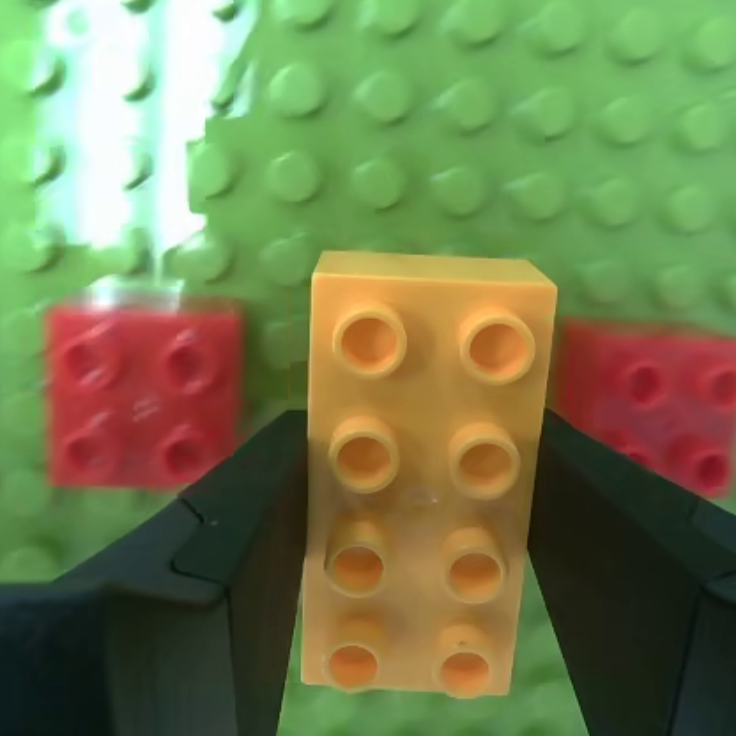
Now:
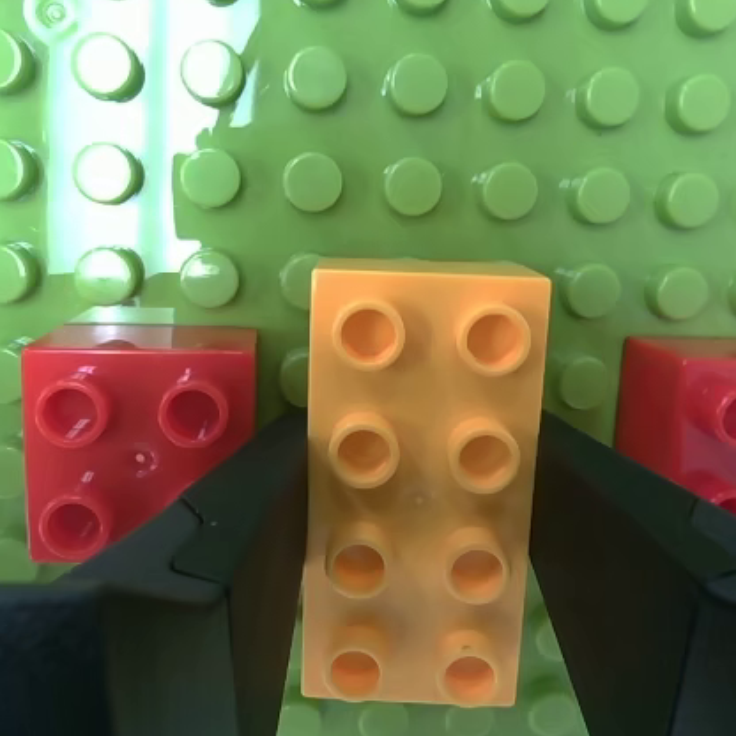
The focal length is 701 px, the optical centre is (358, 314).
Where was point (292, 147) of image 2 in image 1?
[277, 147]
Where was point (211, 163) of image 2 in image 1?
[206, 158]
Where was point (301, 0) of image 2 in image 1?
[288, 23]
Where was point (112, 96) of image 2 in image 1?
[125, 98]
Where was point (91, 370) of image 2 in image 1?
[103, 331]
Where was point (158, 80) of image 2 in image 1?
[164, 86]
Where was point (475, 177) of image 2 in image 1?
[432, 177]
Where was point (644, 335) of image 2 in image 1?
[574, 316]
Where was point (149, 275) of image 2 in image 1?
[153, 250]
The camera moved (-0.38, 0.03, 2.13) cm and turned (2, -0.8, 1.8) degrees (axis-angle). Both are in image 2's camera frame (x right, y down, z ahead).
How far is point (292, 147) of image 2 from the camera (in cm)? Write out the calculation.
Same point in image 1: (277, 147)
Lens distortion: small
Corrected for the turn = (277, 147) rotated by (-2, 0.8, -1.8) degrees = (283, 175)
Disparity in y = 175 - 147 = 28 px
Pixels from centre = 175 - 314 = -139 px
Depth = (focal length × move down - pixels from centre × move ahead) / disparity = (701 × 0.03 - (-139) × 2.13) / 28 = (21.03 - (-296.07)) / 28 = 317.1 / 28 = 11.3 cm
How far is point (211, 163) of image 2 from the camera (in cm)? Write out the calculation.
Same point in image 1: (206, 158)
Lens distortion: small
Corrected for the turn = (206, 158) rotated by (-2, 0.8, -1.8) degrees = (213, 189)
Disparity in y = 189 - 163 = 26 px
Pixels from centre = 189 - 314 = -125 px
Depth = (focal length × move down - pixels from centre × move ahead) / disparity = (701 × 0.03 - (-125) × 2.13) / 26 = (21.03 - (-266.25)) / 26 = 287.28 / 26 = 11.0 cm
